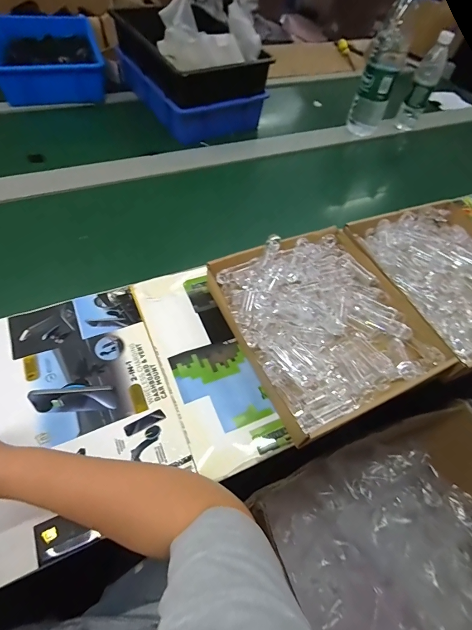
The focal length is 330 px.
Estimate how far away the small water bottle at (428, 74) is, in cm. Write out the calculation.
Edges: (450, 30), (397, 129)
Actual span ≈ 31.5 cm
Apparent span = √((450 − 397)² + (129 − 30)²) = 112 px
Distance from the camera = focal length × actual span ÷ apparent span = 330 × 31.5 ÷ 112 = 92.8 cm
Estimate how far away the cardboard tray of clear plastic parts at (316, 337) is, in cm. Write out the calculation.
Edges: (272, 237), (367, 412)
Actual span ≈ 31.2 cm
Apparent span = √((367 − 272)² + (412 − 237)²) = 199 px
Distance from the camera = focal length × actual span ÷ apparent span = 330 × 31.2 ÷ 199 = 51.7 cm
